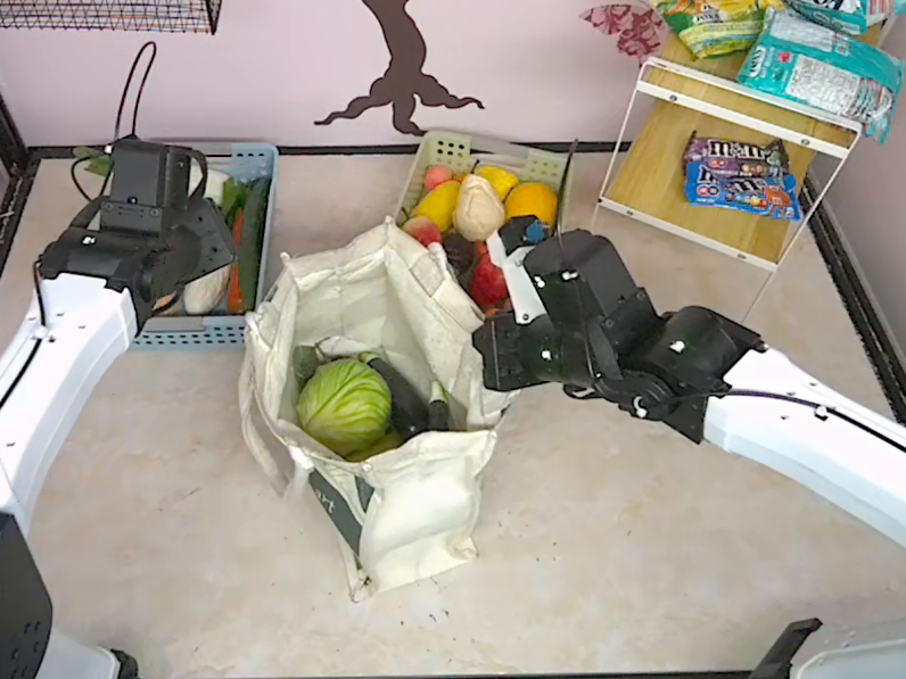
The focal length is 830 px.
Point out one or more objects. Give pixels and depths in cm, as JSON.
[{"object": "yellow banana", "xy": [437, 206], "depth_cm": 109.6}, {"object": "beige pear", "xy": [478, 209], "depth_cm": 104.9}, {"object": "white wooden shelf rack", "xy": [702, 151], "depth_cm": 98.3}, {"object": "green plastic fruit basket", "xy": [524, 159], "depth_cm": 112.8}]
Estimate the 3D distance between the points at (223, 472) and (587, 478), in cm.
40.6
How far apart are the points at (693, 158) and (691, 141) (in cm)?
2.4
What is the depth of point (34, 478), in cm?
48.4
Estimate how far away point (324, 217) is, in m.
1.154
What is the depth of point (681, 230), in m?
0.936
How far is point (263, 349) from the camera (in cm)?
78.1
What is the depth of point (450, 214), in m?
1.091
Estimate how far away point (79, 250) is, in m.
0.591
